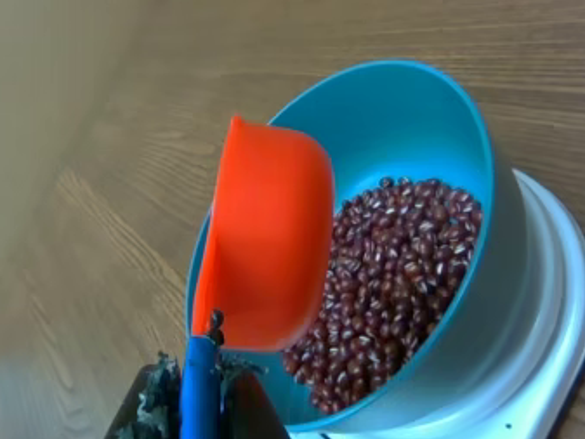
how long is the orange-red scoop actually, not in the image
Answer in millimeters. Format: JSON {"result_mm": 59}
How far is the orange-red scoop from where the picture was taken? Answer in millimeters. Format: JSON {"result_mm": 137}
